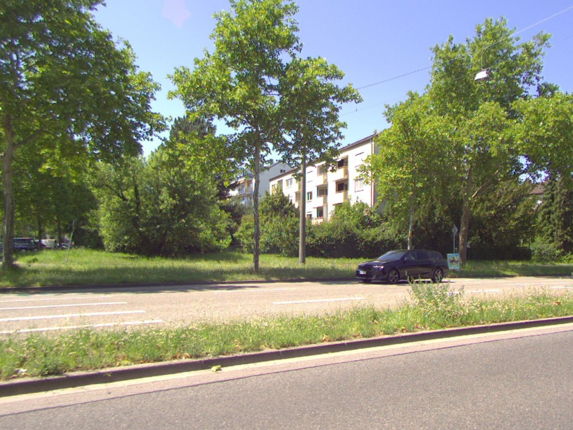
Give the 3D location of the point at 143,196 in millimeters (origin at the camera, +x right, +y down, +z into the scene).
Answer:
(-11161, -1396, 34449)

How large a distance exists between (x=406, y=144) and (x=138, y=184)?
68.1ft

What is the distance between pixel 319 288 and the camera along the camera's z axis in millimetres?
13812

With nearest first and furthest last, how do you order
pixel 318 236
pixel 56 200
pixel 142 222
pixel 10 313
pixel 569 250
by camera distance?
pixel 10 313 → pixel 142 222 → pixel 318 236 → pixel 56 200 → pixel 569 250

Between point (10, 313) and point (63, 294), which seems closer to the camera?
point (10, 313)

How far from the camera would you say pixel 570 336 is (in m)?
7.12

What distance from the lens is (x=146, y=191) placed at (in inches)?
1351

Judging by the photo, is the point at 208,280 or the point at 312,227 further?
the point at 312,227

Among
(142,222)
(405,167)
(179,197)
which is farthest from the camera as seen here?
(179,197)

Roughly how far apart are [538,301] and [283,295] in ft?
19.1

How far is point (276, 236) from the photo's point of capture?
40667mm

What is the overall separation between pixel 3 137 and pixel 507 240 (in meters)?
46.2

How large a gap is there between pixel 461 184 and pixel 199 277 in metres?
24.8

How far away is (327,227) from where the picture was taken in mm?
40104

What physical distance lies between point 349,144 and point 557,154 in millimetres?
24957

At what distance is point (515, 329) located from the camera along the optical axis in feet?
24.5

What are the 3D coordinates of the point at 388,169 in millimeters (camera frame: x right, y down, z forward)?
(5733, -2471, 25331)

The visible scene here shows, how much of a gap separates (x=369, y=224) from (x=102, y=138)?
29.4 metres

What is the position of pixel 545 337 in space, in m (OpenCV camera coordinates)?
(4.02, 1.83, 6.90)

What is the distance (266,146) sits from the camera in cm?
2308

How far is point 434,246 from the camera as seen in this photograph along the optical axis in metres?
44.1

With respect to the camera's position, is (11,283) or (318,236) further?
(318,236)

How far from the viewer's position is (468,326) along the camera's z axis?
7.23m
